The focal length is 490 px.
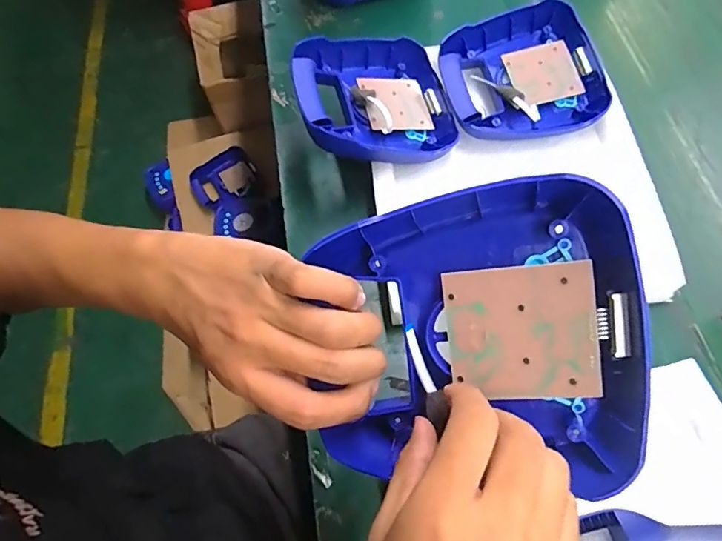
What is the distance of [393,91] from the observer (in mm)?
573

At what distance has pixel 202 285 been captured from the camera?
0.948 feet

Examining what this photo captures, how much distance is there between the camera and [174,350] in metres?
1.191

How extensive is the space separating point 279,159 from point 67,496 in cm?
41.3

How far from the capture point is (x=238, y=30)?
1.491m

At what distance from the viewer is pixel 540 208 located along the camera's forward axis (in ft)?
0.891

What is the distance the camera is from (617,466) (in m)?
0.258

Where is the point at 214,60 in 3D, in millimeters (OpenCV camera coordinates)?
(-421, -605, 1399)

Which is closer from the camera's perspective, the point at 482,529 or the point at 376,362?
the point at 482,529

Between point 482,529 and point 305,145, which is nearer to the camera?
point 482,529

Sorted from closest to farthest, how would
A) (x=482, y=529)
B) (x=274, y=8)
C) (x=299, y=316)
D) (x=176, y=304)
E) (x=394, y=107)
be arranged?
(x=482, y=529) < (x=299, y=316) < (x=176, y=304) < (x=394, y=107) < (x=274, y=8)

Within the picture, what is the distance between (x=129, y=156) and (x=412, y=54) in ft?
4.394

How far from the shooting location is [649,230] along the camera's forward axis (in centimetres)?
49.7

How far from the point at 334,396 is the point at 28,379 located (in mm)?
1406

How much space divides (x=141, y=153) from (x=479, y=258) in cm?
162.9

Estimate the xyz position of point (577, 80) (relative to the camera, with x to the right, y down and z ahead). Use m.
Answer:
(0.257, -0.225, 0.575)

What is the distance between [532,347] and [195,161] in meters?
1.278

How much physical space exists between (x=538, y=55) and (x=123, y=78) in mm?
1663

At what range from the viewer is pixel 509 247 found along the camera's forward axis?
277 mm

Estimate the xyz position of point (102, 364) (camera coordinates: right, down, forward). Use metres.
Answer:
(-0.681, 0.247, 1.281)

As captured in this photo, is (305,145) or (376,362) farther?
(305,145)

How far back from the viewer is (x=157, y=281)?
0.999 ft

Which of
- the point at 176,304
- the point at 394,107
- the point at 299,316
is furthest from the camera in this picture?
the point at 394,107
